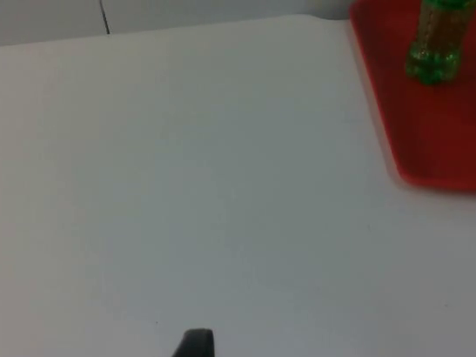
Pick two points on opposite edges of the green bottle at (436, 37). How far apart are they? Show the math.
True size: about 5.0 cm
Edge pixels: (417, 32), (461, 44)
Apparent size = sqrt((461 - 417)^2 + (44 - 32)^2) = 46 px
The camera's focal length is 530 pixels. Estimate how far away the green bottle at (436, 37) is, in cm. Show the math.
Distance from the camera = focal length * true size / apparent size = 530 * 5.0 / 46 = 57.6 cm
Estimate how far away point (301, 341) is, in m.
0.425
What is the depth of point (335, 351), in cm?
41.9
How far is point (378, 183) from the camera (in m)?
0.531
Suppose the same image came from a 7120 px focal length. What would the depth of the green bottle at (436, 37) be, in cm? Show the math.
Distance from the camera = focal length * true size / apparent size = 7120 * 5.0 / 46 = 773.9 cm
